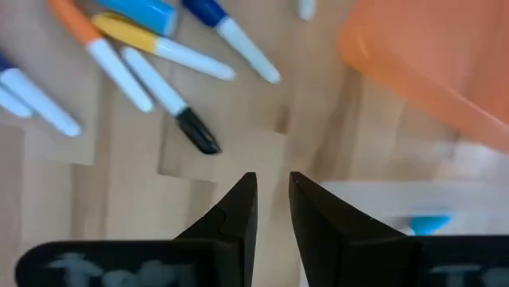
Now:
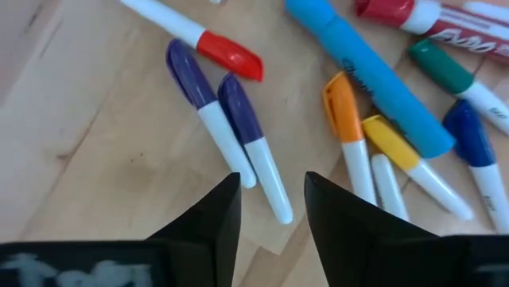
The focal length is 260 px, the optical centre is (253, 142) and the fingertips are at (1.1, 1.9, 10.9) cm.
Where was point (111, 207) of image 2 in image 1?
out of view
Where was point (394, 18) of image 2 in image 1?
out of view
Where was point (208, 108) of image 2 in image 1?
out of view
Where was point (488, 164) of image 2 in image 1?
[219, 21]
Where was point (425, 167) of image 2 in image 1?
[165, 43]
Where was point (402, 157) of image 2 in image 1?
[142, 42]
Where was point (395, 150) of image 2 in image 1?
[133, 38]
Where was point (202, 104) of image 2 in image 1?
out of view
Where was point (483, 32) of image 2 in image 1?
out of view
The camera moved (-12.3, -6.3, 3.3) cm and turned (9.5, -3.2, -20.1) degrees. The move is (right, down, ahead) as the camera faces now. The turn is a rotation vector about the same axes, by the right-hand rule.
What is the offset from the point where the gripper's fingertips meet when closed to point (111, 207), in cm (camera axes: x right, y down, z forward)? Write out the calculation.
In image 1: out of view, so can't triangulate
Depth ≈ 14.4 cm
Right of the camera = (x - centre x) × depth / focal length = (111 - 253) × 14.4 / 260 = -7.9 cm
Down from the camera = (y - centre y) × depth / focal length = (207 - 142) × 14.4 / 260 = 3.6 cm
Offset = (right, down, depth) - fingertips = (-7.9, 3.6, 14.4) - (1.1, 1.9, 10.9) = (-9.0, 1.7, 3.5) cm
Between the fingers? no
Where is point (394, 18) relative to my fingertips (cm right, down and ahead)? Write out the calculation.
In image 1: out of view, so can't triangulate
Depth ≈ 13.5 cm
Right of the camera = (x - centre x) × depth / focal length = (394 - 253) × 13.5 / 260 = 7.3 cm
Down from the camera = (y - centre y) × depth / focal length = (18 - 142) × 13.5 / 260 = -6.4 cm
Offset = (right, down, depth) - fingertips = (7.3, -6.4, 13.5) - (1.1, 1.9, 10.9) = (6.2, -8.3, 2.6) cm
Between the fingers? no
